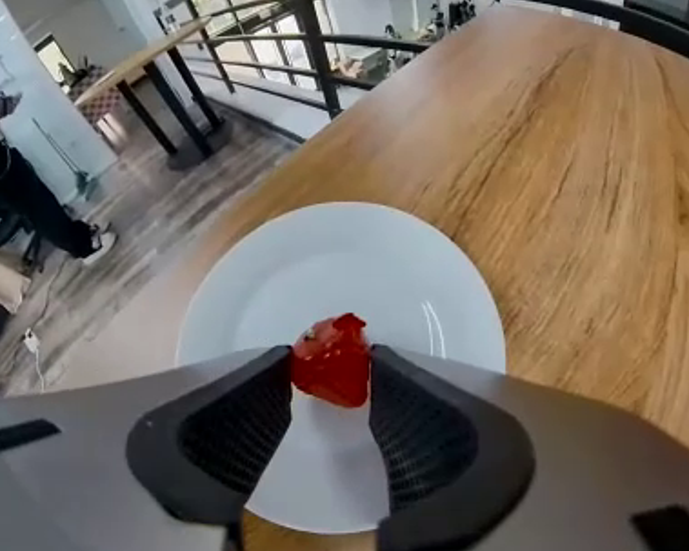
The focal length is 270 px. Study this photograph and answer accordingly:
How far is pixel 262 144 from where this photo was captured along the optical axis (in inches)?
57.78

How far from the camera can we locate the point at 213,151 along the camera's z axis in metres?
1.54

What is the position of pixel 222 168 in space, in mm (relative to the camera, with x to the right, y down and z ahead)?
(-723, -616, 1449)

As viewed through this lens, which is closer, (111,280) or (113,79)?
(113,79)

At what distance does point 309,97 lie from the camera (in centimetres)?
123.0

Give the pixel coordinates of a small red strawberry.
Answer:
(331, 362)

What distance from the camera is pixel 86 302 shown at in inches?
48.59

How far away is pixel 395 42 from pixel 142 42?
2089mm

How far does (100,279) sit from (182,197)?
0.69 m

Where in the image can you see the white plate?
(413, 288)

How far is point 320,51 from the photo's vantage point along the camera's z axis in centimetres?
81.7

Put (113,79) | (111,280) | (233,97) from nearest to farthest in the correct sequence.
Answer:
1. (113,79)
2. (111,280)
3. (233,97)

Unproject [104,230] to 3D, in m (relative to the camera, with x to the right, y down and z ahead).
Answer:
(-1.535, -0.230, 1.401)

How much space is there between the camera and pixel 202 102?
144.3 cm

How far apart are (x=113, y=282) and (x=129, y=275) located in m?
0.13

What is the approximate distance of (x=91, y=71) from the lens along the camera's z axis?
176.2 centimetres

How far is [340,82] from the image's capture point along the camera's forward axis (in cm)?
92.5

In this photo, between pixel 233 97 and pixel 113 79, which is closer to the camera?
pixel 113 79

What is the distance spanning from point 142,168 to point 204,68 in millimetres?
1100
